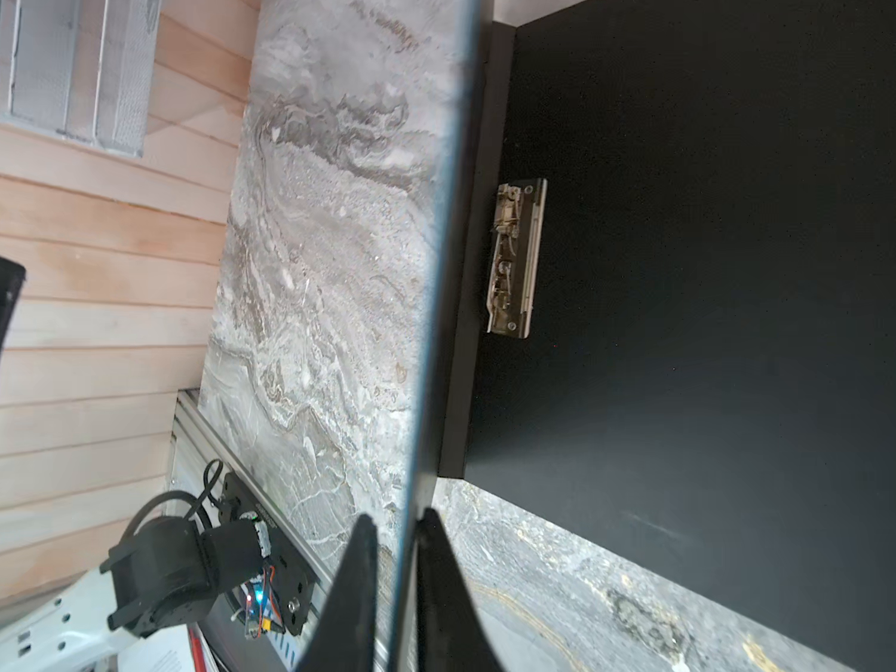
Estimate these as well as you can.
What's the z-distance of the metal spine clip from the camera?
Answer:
about 10.7 inches
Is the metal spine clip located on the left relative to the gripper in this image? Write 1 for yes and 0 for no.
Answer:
0
